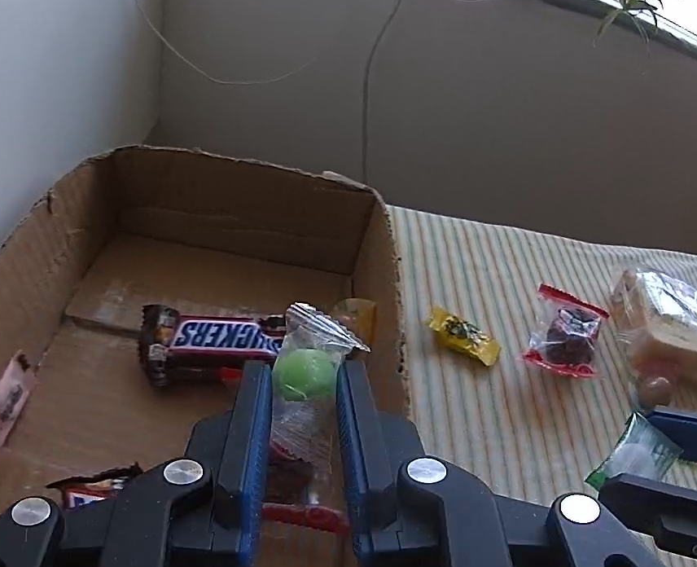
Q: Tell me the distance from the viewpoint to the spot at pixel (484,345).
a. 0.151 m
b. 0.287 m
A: b
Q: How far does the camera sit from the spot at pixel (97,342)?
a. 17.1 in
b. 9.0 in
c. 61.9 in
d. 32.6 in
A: b
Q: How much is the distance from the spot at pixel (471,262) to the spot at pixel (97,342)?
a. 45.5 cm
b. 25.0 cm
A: b
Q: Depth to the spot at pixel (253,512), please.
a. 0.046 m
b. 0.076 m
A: b
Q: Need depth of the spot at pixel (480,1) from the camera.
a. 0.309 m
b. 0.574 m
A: b
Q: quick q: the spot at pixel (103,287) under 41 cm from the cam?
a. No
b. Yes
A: b
